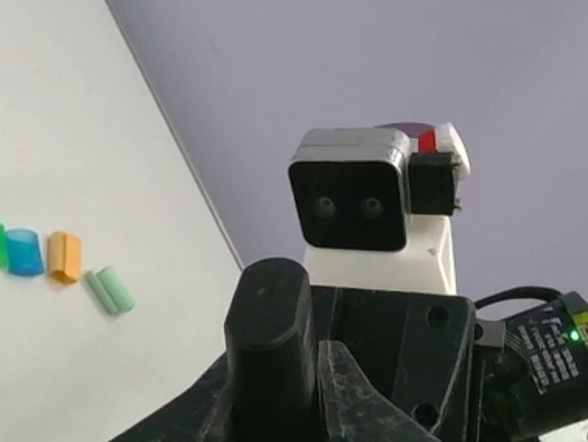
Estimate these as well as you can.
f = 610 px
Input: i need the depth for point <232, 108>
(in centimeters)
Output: About 81.4 centimeters.
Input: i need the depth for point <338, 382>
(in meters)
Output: About 0.106 meters.
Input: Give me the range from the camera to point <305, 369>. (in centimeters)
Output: About 9.9 centimeters.
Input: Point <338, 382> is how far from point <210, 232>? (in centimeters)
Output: About 63.9 centimeters.
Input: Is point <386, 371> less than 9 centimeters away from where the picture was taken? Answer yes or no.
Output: No.
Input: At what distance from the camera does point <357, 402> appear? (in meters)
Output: About 0.096 meters.
